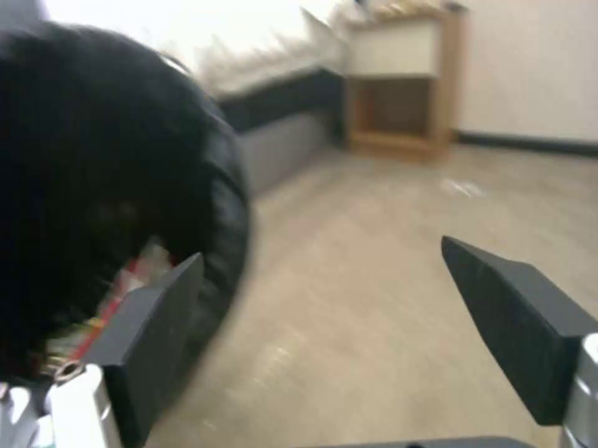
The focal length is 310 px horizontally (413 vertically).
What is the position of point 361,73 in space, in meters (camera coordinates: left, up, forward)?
(-0.271, 0.478, 1.317)

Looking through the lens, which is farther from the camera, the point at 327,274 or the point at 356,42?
the point at 356,42

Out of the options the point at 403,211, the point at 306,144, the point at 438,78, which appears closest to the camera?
the point at 403,211

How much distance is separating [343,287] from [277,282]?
0.529ft

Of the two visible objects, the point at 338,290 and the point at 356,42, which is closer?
the point at 338,290

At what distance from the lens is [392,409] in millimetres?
467

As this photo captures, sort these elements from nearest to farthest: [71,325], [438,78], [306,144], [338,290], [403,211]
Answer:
1. [71,325]
2. [338,290]
3. [403,211]
4. [438,78]
5. [306,144]

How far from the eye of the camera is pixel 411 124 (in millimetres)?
1440

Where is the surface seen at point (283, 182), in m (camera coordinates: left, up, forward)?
(0.061, 0.114, 1.216)

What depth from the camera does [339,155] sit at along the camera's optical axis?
1.477 m

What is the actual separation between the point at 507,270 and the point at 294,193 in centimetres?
108.8

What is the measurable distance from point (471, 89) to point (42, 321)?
1.561 metres

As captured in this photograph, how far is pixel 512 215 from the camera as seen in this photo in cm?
86.9

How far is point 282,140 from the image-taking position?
1.197 meters

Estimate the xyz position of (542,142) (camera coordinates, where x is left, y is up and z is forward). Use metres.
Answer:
(-0.997, 0.243, 1.242)

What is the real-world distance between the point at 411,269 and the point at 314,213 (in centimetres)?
38.2

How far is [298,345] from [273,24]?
79.6cm

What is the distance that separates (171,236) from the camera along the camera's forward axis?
0.338 metres

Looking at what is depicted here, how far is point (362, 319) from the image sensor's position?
62.4 cm

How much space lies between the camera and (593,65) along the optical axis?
1102mm

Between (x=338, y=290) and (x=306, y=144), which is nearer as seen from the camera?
(x=338, y=290)

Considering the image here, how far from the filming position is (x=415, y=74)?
3.875ft

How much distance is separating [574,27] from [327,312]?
124.5 cm
